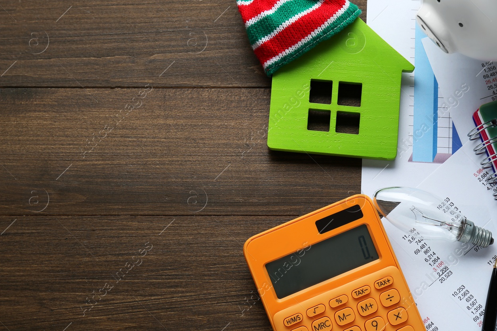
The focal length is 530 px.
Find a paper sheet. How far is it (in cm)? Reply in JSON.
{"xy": [424, 90], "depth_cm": 44.7}
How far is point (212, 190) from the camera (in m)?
0.443
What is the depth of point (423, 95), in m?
0.447
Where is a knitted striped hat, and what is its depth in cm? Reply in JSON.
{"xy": [287, 4], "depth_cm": 43.8}
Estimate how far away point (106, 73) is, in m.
0.454
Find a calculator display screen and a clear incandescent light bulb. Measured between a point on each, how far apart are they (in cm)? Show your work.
Calculator display screen: at (322, 261), depth: about 41.9 cm
Clear incandescent light bulb: at (427, 216), depth: about 42.6 cm
Offset in the image plane: about 9.1 cm
Depth offset = 42.6 - 41.9 = 0.7 cm
Straight-line distance = sqrt(offset in the image plane^2 + depth offset^2) = sqrt(9.1^2 + 0.7^2) = 9.1 cm
